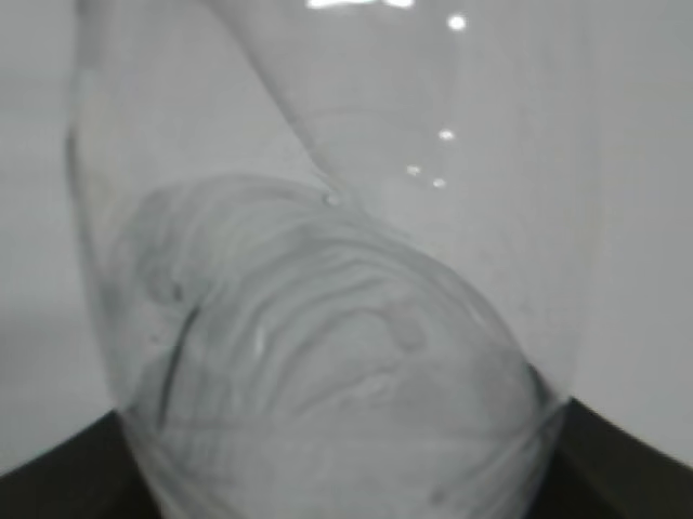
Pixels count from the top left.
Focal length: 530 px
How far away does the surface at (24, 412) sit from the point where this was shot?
The surface at (24, 412) appears at a camera distance of 28.3 cm.

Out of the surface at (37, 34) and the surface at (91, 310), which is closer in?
For the surface at (37, 34) versus the surface at (91, 310), closer to the camera is the surface at (91, 310).

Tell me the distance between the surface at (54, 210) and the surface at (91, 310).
Measured point to point, the surface at (54, 210) and the surface at (91, 310) are 10.2 cm apart.

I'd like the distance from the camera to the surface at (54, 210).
From where the picture was taken, the surface at (54, 210) is about 39.8 cm away.

